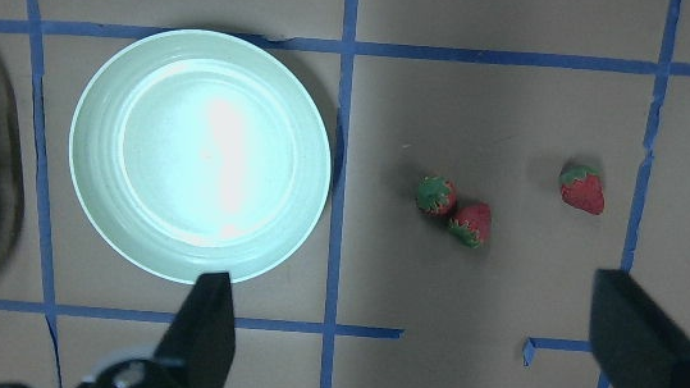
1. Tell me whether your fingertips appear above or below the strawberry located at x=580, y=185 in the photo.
below
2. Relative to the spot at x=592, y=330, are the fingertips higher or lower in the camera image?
higher
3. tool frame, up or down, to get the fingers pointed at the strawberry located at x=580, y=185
down
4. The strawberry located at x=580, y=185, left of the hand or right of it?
right
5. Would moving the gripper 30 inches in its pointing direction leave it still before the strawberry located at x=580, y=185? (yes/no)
no
